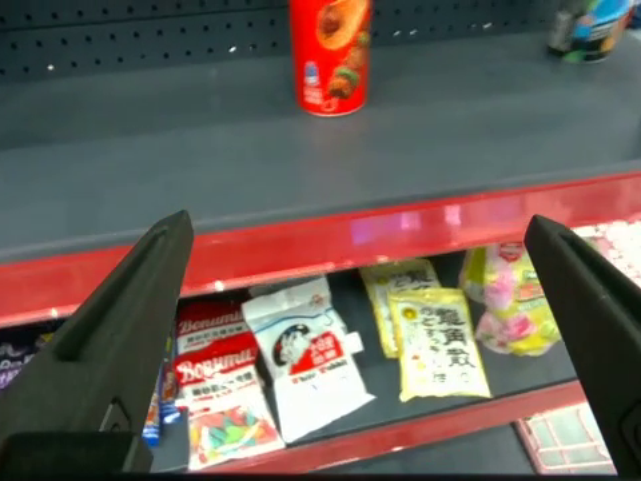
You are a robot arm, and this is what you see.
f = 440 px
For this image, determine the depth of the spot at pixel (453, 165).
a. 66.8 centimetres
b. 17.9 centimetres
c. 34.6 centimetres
c
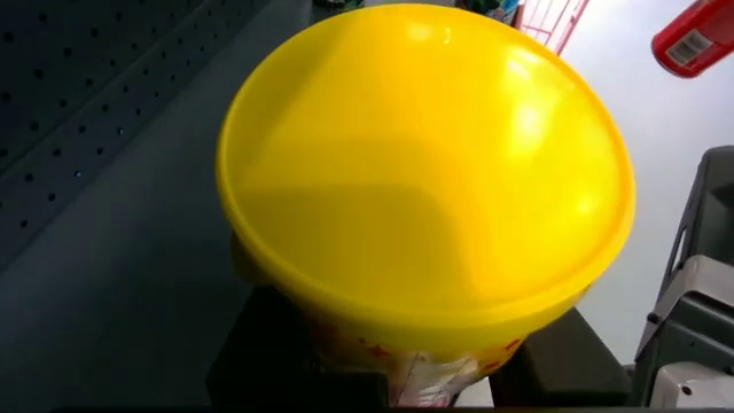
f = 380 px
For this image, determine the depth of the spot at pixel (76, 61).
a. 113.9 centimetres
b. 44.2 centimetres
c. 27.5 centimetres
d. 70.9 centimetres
c
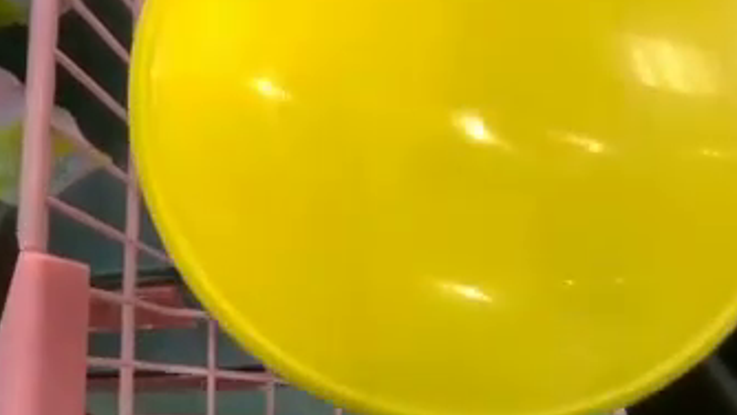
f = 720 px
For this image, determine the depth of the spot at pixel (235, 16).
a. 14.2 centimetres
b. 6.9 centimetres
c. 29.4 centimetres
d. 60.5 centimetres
b
